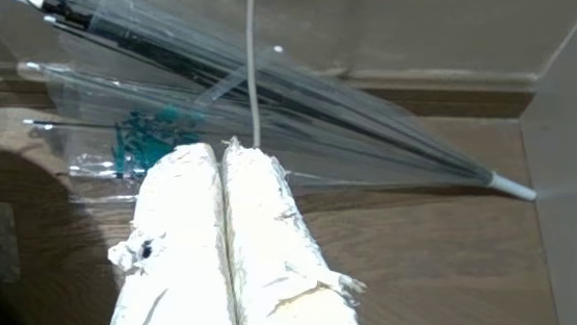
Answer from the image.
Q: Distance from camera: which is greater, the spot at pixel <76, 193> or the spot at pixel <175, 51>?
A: the spot at pixel <76, 193>
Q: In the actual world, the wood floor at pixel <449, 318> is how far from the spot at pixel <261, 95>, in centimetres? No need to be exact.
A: ~33 cm
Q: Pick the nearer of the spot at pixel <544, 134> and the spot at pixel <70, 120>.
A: the spot at pixel <70, 120>
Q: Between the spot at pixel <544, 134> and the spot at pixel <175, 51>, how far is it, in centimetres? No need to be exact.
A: ~45 cm
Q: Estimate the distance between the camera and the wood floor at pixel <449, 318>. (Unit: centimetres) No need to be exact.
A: ~80 cm
